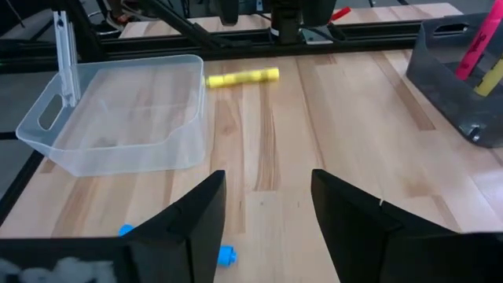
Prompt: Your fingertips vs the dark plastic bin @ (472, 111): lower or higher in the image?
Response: lower

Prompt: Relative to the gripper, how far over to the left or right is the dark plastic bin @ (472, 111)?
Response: 263 mm right

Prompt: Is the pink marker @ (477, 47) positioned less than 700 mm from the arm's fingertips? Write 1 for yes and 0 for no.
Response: 1

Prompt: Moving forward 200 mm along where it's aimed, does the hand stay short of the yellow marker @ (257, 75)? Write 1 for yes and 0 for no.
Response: 1

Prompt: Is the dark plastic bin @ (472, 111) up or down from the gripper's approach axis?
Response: down

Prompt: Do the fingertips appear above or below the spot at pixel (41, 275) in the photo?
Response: above

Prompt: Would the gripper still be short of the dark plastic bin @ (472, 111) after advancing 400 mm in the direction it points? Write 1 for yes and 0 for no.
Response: 0

